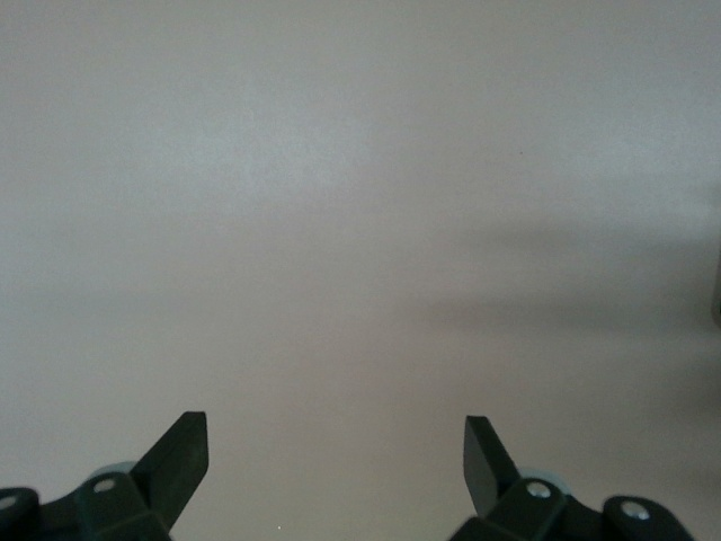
Q: distance pixel (133, 29) and pixel (408, 126)
a. 60 centimetres
b. 34 centimetres
c. 20 centimetres
A: b. 34 centimetres
Q: distance pixel (433, 413) and pixel (503, 207)
a. 10 centimetres
b. 6 centimetres
c. 16 centimetres
d. 27 centimetres
A: d. 27 centimetres
Q: distance pixel (222, 400) and pixel (177, 115)
a. 21 centimetres
b. 37 centimetres
A: b. 37 centimetres
Q: In this image, which is closer: pixel (561, 166) or pixel (222, 400)?
a. pixel (222, 400)
b. pixel (561, 166)
A: b. pixel (561, 166)
Q: Camera distance of pixel (408, 126)?
a. 50 centimetres
b. 262 centimetres
c. 87 centimetres
d. 151 centimetres
A: a. 50 centimetres
Q: depth of pixel (433, 413)
a. 56 centimetres
b. 39 centimetres
A: a. 56 centimetres
Q: How far is pixel (503, 207) from me, looking through this camera?
a. 51 centimetres
b. 28 centimetres
c. 16 centimetres
A: a. 51 centimetres
Q: Is the separation between pixel (133, 29) and the camera under 40 centimetres?
a. No
b. Yes
A: a. No
